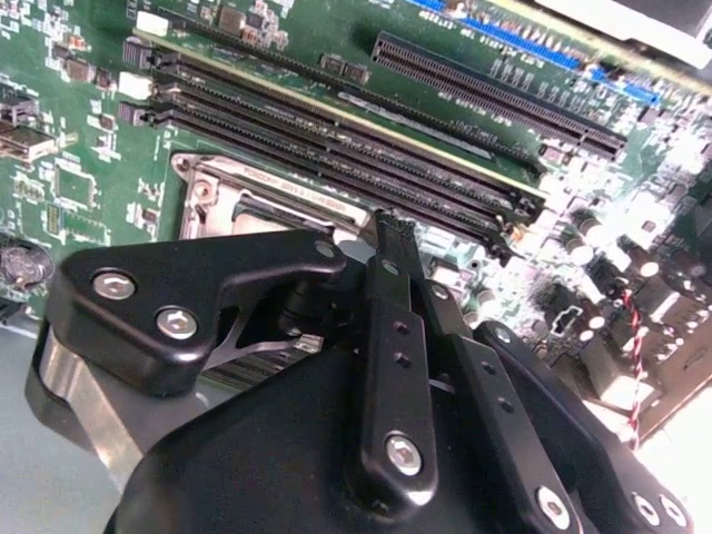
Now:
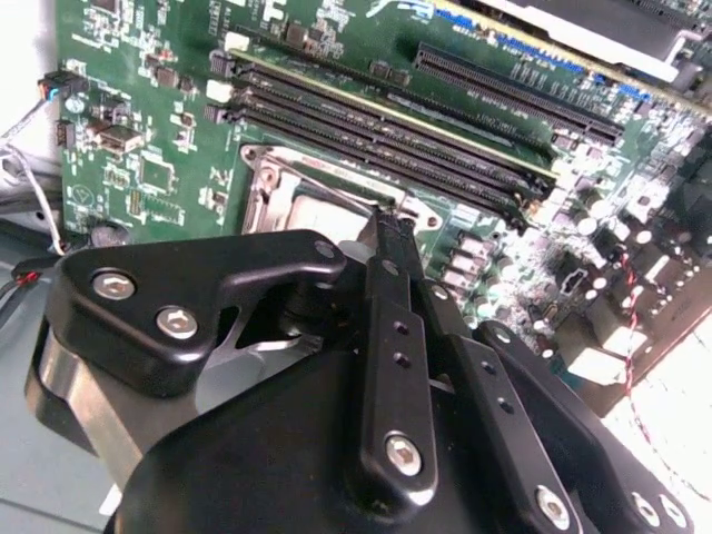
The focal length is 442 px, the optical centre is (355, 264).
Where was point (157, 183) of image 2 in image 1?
[76, 196]
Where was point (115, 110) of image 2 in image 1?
[15, 109]
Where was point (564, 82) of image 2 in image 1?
[554, 83]
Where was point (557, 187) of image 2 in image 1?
[547, 209]
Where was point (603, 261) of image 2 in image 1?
[601, 297]
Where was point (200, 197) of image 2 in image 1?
[128, 214]
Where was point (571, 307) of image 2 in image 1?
[563, 348]
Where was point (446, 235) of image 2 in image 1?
hidden
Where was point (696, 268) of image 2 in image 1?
[711, 307]
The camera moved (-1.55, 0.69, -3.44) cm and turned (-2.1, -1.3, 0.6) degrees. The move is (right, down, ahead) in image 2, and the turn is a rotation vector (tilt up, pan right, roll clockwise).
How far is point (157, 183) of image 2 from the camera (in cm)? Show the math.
In image 1: (76, 196)
Lens distortion: small
With the camera's turn undone = (76, 196) rotated by (2.1, 1.3, -0.6) degrees = (87, 183)
Parallax in x = 87 − 157 = -70 px
Pixels from centre = 87 − 355 = -268 px
Depth = (focal length × move right − pixels from centre × move ahead) / parallax = (442 × (-1.55) − (-268) × (-3.44)) / (-70) = (-685.1 − 921.92) / (-70) = -1607.02 / (-70) = 23.0 cm
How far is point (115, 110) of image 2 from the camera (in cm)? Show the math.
In image 1: (15, 109)
Lens distortion: small
With the camera's turn undone = (15, 109) rotated by (2.1, 1.3, -0.6) degrees = (25, 97)
Parallax in x = 25 − 115 = -90 px
Pixels from centre = 25 − 355 = -330 px
Depth = (focal length × move right − pixels from centre × move ahead) / parallax = (442 × (-1.55) − (-330) × (-3.44)) / (-90) = (-685.1 − 1135.2) / (-90) = -1820.3 / (-90) = 20.2 cm
